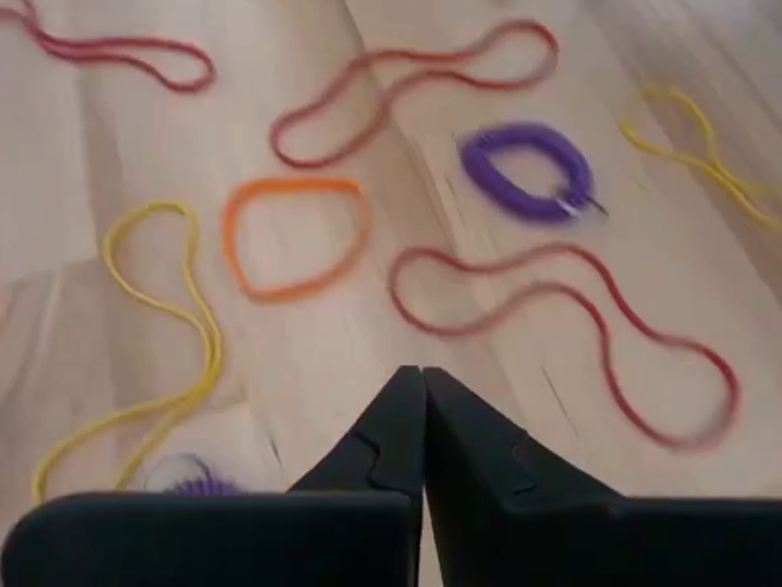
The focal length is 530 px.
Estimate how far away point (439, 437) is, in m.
0.08
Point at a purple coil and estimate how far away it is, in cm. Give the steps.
Location: (554, 209)
Opposite edges: (481, 187), (586, 158)
Span in the image = √((586 − 481)² + (187 − 158)²) = 109 px
Real span ≈ 4.7 cm
Distance from the camera = focal length × real span ÷ span in the image = 530 × 4.7 ÷ 109 = 22.9 cm
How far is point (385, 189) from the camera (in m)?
0.23
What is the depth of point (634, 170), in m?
0.23
